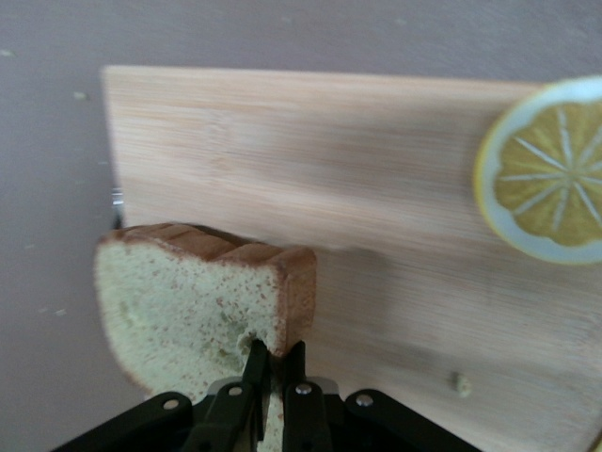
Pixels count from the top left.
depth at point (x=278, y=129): 0.15 m
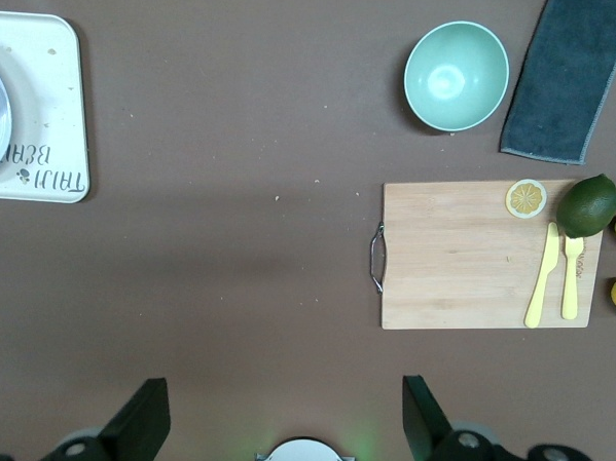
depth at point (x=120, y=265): 0.65 m
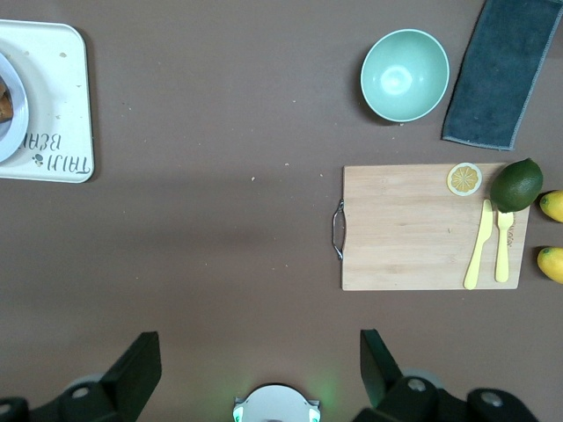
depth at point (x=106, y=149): 0.61 m
